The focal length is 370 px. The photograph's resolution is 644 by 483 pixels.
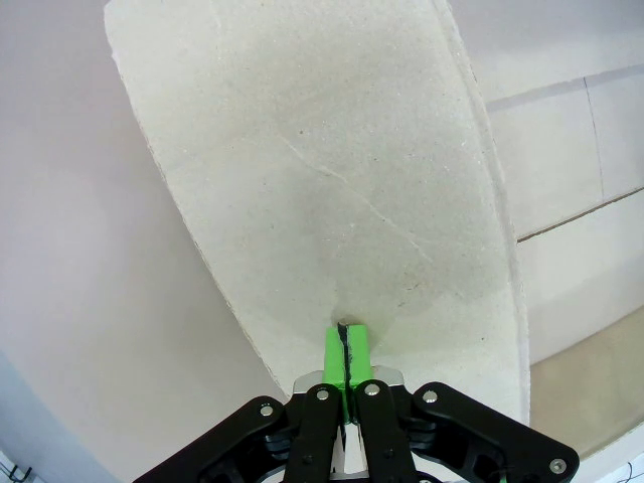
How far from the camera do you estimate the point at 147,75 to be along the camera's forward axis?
10.5cm

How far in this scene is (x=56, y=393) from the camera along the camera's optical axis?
1.021 feet

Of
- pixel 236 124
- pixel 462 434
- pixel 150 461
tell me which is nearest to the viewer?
pixel 462 434

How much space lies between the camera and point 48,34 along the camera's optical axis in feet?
0.58

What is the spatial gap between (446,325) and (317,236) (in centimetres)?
6.2

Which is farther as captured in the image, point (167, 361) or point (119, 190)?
point (167, 361)

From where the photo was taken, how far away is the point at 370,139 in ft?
0.36

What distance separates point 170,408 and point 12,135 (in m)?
0.28

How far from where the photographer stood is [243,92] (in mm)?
107

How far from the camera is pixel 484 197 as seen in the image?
0.377 feet

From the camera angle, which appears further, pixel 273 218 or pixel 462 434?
pixel 273 218

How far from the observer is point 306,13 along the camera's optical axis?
0.10m

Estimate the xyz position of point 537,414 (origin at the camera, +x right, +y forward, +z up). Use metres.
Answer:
(0.168, 0.224, -0.129)

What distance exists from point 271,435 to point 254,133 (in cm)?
9.0

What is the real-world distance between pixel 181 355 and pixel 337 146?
0.766ft

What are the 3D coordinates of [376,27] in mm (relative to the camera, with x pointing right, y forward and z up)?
(17, 96, 66)

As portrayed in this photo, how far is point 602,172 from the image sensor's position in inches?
8.01

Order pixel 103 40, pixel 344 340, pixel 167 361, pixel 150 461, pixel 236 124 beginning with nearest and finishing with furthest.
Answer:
pixel 236 124 < pixel 344 340 < pixel 103 40 < pixel 167 361 < pixel 150 461

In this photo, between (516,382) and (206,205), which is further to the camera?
(516,382)

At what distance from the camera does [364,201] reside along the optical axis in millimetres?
119

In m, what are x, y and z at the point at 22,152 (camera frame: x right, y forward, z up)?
(-0.232, 0.210, 0.073)

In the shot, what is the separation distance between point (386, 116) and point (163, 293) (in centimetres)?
21.2

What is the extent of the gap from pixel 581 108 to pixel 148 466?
0.55m
